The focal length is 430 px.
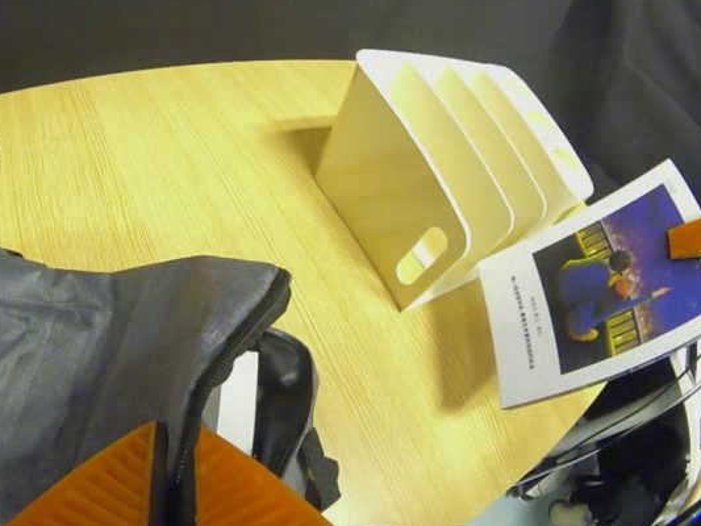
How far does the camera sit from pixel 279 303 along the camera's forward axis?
0.157 meters

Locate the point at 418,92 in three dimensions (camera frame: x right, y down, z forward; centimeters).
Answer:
(9.9, -22.0, 46.7)

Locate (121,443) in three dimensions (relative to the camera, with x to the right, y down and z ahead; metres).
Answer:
(-0.066, 0.067, 0.107)

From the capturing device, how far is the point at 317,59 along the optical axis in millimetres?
737

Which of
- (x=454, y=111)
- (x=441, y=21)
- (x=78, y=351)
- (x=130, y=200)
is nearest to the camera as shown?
(x=78, y=351)

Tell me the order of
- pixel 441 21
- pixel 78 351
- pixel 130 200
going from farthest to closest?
pixel 441 21, pixel 130 200, pixel 78 351

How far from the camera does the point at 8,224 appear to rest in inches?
13.22

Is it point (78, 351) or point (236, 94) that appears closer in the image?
point (78, 351)

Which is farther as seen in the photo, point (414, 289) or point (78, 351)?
point (414, 289)

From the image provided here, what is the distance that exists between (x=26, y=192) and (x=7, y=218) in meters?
0.048

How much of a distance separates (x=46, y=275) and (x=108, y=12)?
0.433m

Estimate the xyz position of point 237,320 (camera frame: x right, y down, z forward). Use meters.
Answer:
(-0.040, 0.024, 0.147)

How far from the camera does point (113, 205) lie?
0.406 metres

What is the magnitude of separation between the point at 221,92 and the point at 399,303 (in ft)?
1.465

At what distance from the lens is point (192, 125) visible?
0.529 metres

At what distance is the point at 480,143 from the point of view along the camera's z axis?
52.3cm

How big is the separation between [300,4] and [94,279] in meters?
0.589

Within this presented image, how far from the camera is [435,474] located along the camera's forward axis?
398 mm

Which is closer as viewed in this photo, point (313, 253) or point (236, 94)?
point (313, 253)

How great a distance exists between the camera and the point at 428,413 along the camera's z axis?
17.04 inches

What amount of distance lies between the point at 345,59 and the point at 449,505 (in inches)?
32.81

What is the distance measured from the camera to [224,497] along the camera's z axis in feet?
0.302

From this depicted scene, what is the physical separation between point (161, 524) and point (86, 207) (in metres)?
0.428
